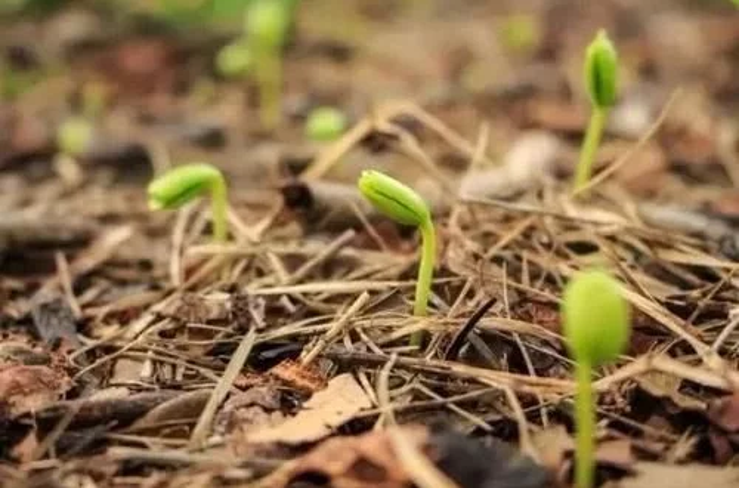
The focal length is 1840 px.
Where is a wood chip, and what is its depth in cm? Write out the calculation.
Position in the image: (319, 414)
Edge pixels: (250, 441), (362, 389)
Span in the image = √((362 - 250)² + (441 - 389)²) = 123 px
Real span ≈ 2.5 cm
Distance = focal length · real span / span in the image = 1840 · 2.5 / 123 = 37.4 cm
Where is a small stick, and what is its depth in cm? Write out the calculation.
Position in the image: (222, 389)
Edge pixels: (191, 448), (254, 329)
Span in the image = √((254 - 191)² + (448 - 329)²) = 135 px
Real span ≈ 2.8 cm
Distance = focal length · real span / span in the image = 1840 · 2.8 / 135 = 38.2 cm
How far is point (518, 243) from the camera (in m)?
0.442
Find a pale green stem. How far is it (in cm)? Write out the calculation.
Position in the image: (424, 275)
Edge pixels: (416, 345), (430, 221)
Span in the image = √((430 - 416)² + (345 - 221)²) = 125 px
Real span ≈ 2.7 cm
Distance = focal length · real span / span in the image = 1840 · 2.7 / 125 = 39.7 cm
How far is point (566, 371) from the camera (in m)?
0.383
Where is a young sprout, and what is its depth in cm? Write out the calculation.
Position in the image: (405, 215)
Edge pixels: (386, 175), (420, 343)
Span in the image = √((420 - 386)² + (343 - 175)²) = 171 px
Real span ≈ 3.6 cm
Distance = focal length · real span / span in the image = 1840 · 3.6 / 171 = 38.7 cm
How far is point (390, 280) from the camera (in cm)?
42.8
